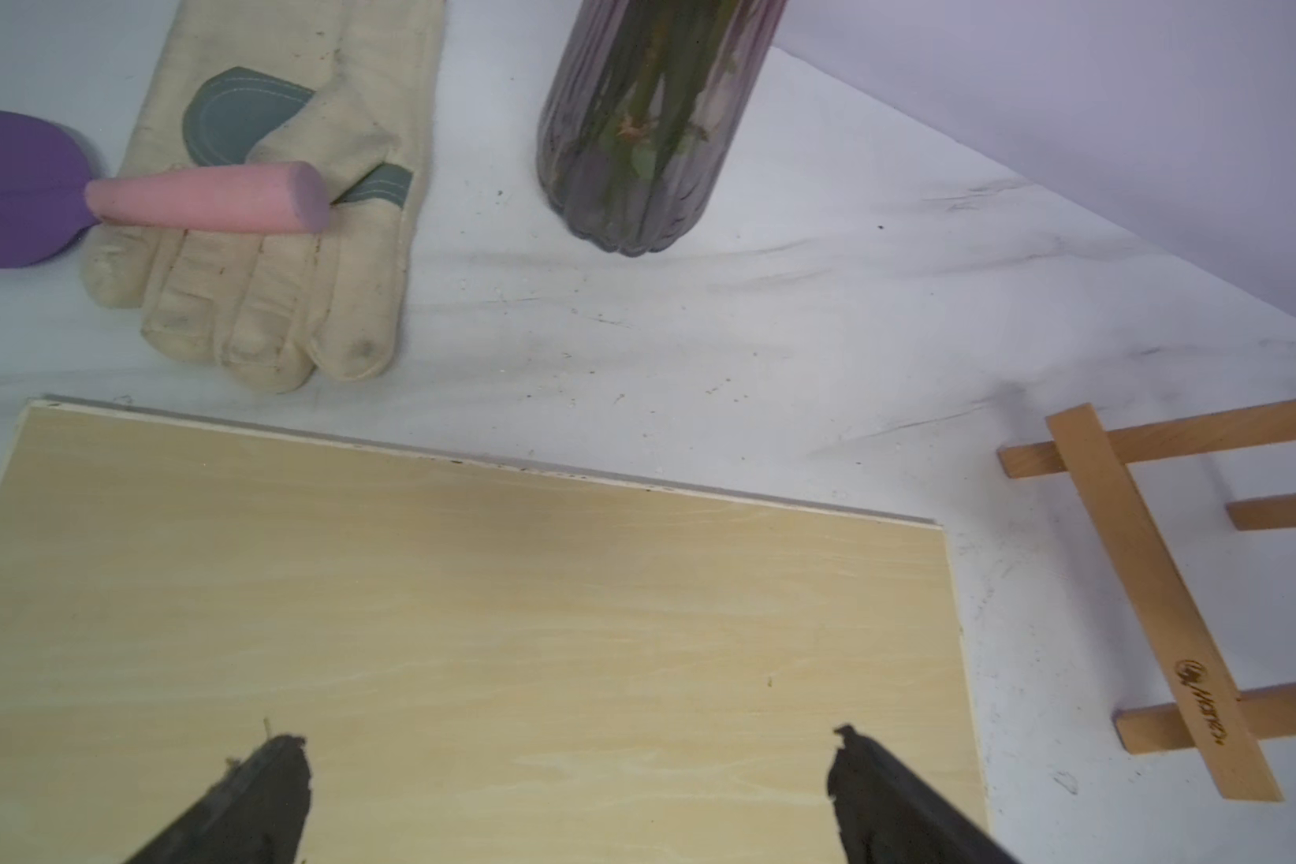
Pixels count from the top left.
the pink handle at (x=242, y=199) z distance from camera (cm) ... 22.9
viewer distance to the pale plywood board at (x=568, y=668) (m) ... 0.242
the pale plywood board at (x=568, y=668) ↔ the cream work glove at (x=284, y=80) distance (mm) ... 314
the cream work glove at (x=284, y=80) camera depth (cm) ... 27.7
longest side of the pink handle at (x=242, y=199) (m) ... 0.101
